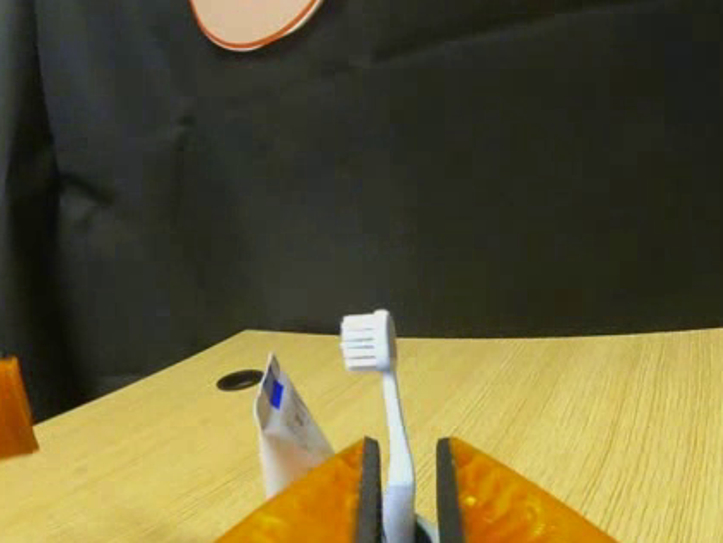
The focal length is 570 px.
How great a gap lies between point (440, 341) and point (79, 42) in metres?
0.63

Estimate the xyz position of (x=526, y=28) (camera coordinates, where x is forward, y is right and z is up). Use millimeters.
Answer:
(361, 123, 205)

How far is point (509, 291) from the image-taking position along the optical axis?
477mm

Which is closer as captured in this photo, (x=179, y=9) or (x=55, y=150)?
(x=179, y=9)

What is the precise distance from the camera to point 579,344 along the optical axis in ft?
1.48

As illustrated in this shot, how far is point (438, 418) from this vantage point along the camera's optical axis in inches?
16.11

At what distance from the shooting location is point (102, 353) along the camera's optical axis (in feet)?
2.42

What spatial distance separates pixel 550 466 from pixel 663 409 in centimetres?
9.2

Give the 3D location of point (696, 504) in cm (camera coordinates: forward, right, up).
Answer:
(22.9, 17.3, -14.9)

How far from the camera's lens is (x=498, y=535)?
100 mm

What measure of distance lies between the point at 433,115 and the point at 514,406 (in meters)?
0.28

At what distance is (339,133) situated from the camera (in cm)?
50.4

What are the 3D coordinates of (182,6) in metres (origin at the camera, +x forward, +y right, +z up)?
(0.551, -0.217, 0.345)

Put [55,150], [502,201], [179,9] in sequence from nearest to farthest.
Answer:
[502,201], [179,9], [55,150]

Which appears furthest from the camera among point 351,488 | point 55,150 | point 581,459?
point 55,150

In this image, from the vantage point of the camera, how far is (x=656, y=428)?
30.8 cm

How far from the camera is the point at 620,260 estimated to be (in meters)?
0.41

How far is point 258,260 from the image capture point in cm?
64.8

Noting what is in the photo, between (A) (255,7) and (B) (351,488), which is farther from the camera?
(A) (255,7)

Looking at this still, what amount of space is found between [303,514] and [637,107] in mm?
369

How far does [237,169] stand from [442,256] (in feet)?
0.87

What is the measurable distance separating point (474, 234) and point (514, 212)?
0.05m
